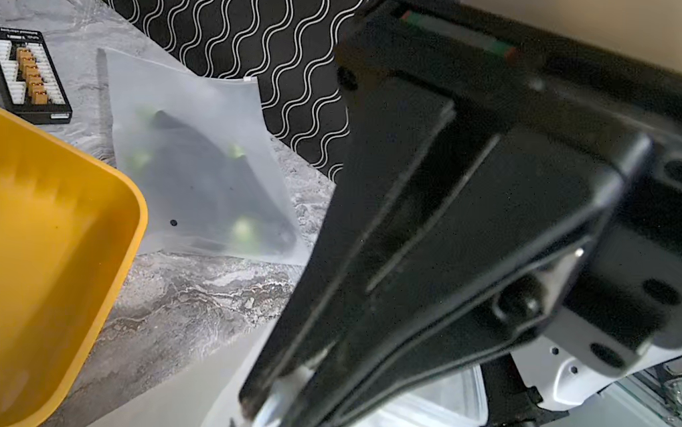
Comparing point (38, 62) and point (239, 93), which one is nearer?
point (38, 62)

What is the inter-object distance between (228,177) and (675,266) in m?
0.480

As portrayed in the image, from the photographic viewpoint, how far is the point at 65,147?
38.5 centimetres

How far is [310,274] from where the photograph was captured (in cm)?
11.1

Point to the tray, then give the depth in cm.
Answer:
(5,222), 37.7 cm

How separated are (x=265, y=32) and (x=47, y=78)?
0.326 meters

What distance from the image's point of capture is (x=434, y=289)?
104mm

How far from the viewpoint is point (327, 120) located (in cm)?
73.1

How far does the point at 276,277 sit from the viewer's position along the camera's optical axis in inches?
21.48

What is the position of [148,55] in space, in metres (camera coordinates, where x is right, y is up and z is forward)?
(-0.300, 0.231, 0.651)

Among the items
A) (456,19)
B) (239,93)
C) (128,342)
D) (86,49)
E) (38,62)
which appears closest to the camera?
(456,19)

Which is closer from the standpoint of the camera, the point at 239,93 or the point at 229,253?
the point at 229,253

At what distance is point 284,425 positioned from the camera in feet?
0.335

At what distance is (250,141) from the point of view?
0.667 metres

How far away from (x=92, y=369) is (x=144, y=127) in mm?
293

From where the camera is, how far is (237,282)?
507 mm

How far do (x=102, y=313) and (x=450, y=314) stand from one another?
11.99 inches

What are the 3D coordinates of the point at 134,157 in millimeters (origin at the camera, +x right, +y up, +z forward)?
(-244, 62, 493)
